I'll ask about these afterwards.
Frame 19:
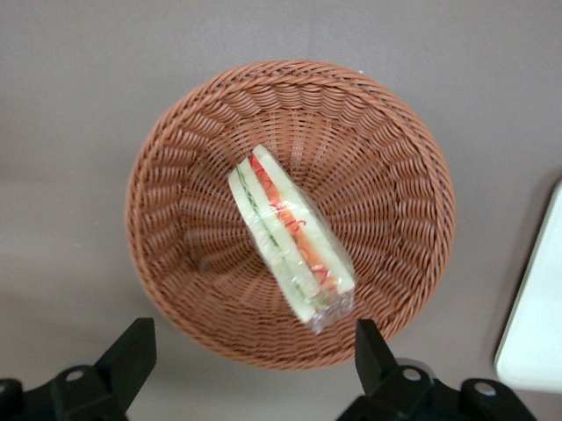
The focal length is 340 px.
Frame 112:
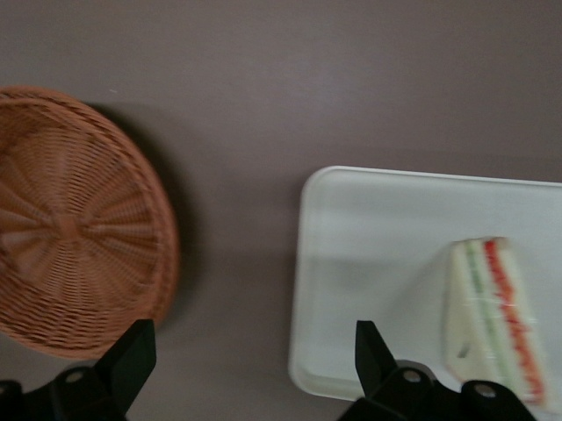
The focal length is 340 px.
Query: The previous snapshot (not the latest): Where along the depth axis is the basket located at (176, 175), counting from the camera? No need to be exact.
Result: 0.32 m
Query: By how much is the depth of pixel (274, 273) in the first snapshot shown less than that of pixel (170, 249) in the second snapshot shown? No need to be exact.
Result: 0.07 m
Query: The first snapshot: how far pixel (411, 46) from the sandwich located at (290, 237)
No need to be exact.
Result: 0.21 m
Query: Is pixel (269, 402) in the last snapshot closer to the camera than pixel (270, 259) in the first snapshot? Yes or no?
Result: no
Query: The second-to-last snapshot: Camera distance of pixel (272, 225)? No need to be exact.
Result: 0.27 m
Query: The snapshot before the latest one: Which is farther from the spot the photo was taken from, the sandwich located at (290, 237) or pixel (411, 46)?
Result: pixel (411, 46)
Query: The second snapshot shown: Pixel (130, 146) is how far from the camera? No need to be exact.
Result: 0.30 m
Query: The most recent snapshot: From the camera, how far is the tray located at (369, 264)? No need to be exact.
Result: 0.36 m
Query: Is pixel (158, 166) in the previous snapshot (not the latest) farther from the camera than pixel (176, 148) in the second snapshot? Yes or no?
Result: no
